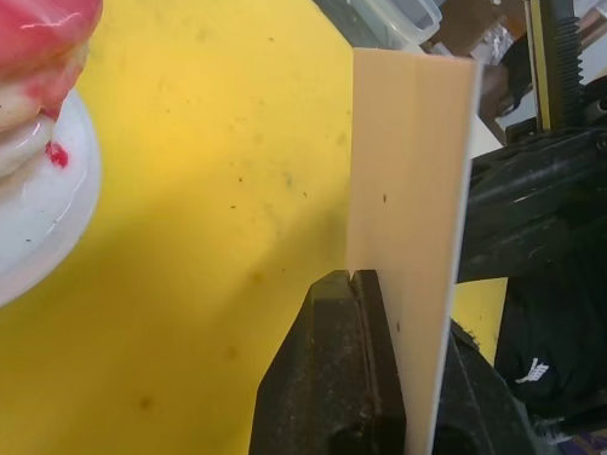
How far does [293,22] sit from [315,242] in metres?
0.19

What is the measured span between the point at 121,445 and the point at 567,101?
0.524 ft

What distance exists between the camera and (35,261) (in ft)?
0.40

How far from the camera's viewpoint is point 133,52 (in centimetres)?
20.4

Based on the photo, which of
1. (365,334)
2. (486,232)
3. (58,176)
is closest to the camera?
(365,334)

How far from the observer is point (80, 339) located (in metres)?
0.13

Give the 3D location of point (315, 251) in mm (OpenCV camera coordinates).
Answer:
(6, 11, 211)

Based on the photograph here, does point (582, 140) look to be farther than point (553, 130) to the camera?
No

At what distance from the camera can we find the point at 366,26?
0.38m

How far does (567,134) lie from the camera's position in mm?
133

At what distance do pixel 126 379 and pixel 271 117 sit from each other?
156 millimetres

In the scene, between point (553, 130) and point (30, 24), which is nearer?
point (30, 24)

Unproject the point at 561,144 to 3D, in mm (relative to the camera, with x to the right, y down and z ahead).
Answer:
(69, -22, 125)

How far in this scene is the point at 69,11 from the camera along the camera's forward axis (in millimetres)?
98

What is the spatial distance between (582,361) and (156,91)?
0.97m

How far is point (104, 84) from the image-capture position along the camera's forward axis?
7.24 inches

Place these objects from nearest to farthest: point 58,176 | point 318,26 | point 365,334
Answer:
1. point 365,334
2. point 58,176
3. point 318,26

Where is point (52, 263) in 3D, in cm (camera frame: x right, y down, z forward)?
(-6.5, 0.9, 12.6)

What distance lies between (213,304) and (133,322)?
0.095 ft

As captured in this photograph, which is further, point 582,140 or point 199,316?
point 199,316

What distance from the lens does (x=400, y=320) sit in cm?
6.5

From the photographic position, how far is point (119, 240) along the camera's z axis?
15.1cm

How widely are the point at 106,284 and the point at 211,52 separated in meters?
0.15
